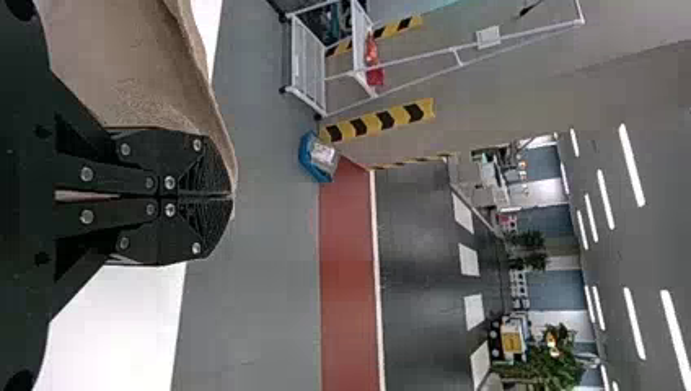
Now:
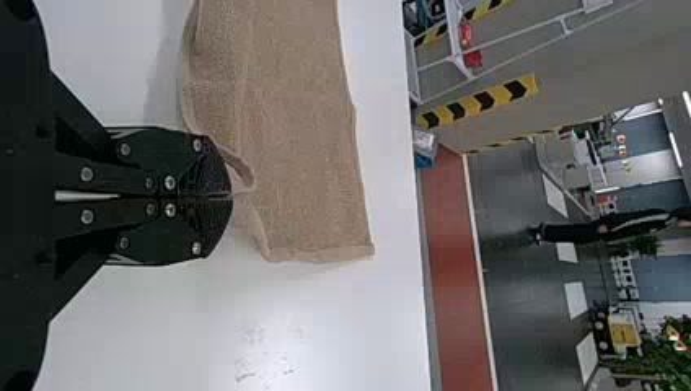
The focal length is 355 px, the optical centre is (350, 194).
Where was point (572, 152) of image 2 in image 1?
[480, 174]
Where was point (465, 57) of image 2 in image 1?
[367, 75]
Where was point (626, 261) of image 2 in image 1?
[521, 274]
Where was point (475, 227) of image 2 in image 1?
[376, 242]
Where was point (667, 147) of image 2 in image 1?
[558, 175]
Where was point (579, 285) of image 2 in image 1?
[478, 298]
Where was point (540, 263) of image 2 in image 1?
[442, 276]
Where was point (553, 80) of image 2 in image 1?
[447, 107]
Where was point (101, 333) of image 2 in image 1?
out of view
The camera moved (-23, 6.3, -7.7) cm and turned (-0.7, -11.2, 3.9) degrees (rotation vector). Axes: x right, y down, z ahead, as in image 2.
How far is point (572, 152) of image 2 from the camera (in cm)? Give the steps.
Same point in image 1: (480, 174)
Lens distortion: small
With the camera's turn undone = (480, 174) rotated by (0.7, 11.2, -3.9) degrees = (564, 155)
Shift in x = 564 − 572 = -8 px, too small to triangulate
Estimated depth ≈ 625.8 cm
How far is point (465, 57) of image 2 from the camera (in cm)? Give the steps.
Same point in image 1: (367, 75)
Lens distortion: small
With the camera's turn undone = (367, 75) rotated by (0.7, 11.2, -3.9) degrees = (430, 64)
Shift in x = 430 − 465 = -35 px
Pixels from centre = 430 − 350 = 80 px
Depth = (focal length × move right − pixels from centre × move ahead) ÷ shift = (355 × (-23) − 80 × (-7.7)) ÷ (-35) = (-8165 − (-616)) ÷ (-35) = -7549 ÷ (-35) = 215.7 cm
